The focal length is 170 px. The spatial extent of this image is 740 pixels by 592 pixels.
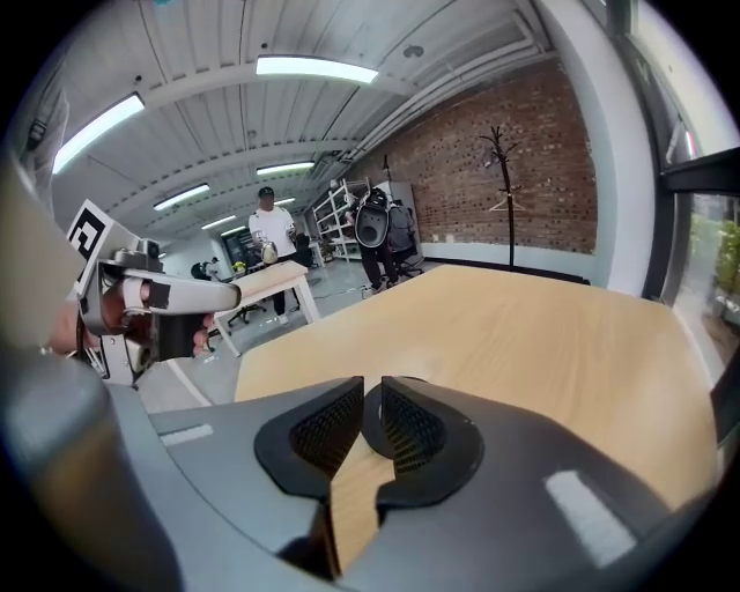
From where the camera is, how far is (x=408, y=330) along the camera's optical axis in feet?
0.902

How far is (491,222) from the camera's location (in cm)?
200.1

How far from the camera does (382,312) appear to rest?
34.9 centimetres

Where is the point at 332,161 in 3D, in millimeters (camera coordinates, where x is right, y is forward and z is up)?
(-1006, 3525, 3148)

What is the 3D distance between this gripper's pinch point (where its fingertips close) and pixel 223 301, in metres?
0.135

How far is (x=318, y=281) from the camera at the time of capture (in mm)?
3662

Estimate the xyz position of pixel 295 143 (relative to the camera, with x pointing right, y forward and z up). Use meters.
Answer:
(-1.536, 2.601, 2.898)

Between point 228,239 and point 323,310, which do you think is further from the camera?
point 228,239

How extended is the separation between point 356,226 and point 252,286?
1.125 m

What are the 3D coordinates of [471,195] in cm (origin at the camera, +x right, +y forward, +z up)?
(134.8, 207.4, 135.9)

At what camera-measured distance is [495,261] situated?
217.6cm

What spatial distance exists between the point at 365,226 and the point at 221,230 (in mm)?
6143

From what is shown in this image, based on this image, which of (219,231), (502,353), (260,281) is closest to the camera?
(502,353)

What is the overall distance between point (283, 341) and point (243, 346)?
6.934 feet

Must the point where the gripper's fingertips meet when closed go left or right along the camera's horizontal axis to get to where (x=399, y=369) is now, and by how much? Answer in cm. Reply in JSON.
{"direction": "right", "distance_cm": 3.8}

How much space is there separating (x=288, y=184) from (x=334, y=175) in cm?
145.6

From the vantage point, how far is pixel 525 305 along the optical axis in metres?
0.243

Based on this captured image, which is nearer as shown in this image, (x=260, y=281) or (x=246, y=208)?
(x=260, y=281)

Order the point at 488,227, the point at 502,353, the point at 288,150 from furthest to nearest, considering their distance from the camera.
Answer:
the point at 288,150 → the point at 488,227 → the point at 502,353

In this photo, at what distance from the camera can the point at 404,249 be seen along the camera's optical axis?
2403 millimetres

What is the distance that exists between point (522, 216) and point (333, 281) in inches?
125.10

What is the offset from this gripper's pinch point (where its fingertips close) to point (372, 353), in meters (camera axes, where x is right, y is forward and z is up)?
(0.005, 0.137, -0.034)

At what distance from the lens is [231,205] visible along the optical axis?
170.84 inches

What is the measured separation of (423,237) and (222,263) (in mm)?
6453

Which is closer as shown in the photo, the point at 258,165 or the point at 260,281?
the point at 260,281

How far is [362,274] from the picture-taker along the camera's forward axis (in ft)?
11.015

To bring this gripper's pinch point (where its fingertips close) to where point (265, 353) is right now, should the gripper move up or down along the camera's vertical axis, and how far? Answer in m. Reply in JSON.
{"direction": "down", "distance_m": 0.064}
